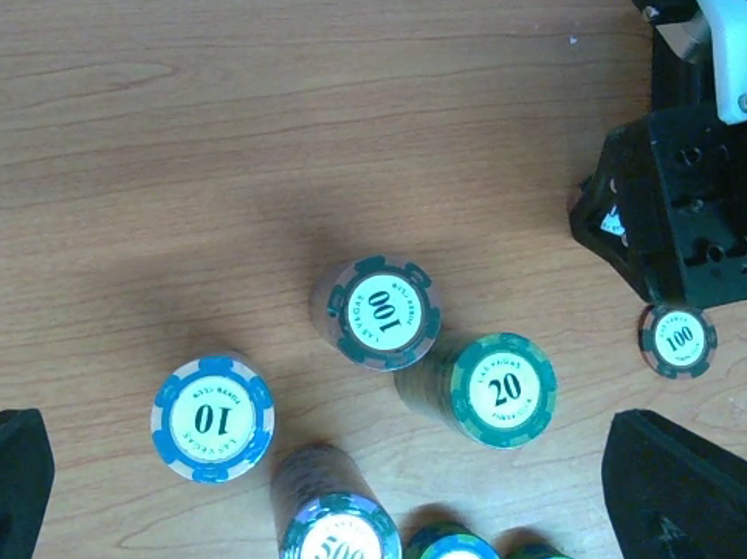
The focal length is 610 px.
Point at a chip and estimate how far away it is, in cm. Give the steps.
Location: (213, 408)
Opposite edges: (157, 447), (268, 391)
Apparent size = √((268 − 157)² + (447 − 391)²) = 124 px
True size ≈ 3.9 cm
Distance = focal length × true size ÷ apparent size = 610 × 3.9 ÷ 124 = 19.2 cm
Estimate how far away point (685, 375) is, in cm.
28.7
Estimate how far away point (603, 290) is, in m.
0.291
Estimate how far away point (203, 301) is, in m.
0.267
